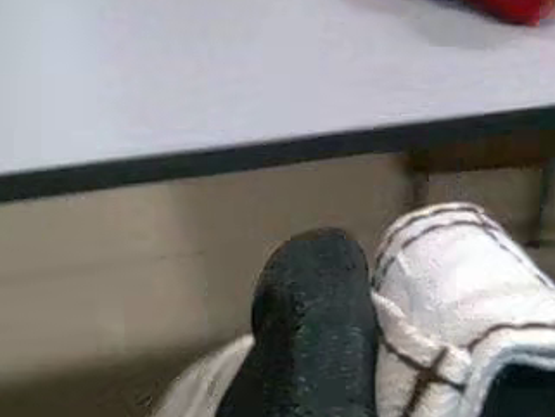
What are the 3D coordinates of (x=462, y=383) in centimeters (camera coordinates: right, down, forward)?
(1.6, 1.5, 6.0)

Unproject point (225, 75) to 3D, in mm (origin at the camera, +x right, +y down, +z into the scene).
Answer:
(-28, -73, 392)

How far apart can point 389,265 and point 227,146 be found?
249mm

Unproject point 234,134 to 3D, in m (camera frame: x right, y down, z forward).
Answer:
(-0.020, -0.035, 0.337)

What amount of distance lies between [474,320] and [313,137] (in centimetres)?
27.7

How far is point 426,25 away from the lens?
1.486ft

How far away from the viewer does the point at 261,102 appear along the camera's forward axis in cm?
36.4

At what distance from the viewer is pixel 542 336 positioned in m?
0.062

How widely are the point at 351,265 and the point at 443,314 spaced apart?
0.060ft

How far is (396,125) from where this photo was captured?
1.145ft

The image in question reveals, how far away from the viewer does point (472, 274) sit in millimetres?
72

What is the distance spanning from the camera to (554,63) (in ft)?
1.341

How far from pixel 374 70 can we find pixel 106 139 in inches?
6.23

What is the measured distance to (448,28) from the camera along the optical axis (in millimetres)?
450

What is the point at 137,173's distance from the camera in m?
0.321

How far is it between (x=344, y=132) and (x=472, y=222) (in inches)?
10.02

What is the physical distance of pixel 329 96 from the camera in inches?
14.68
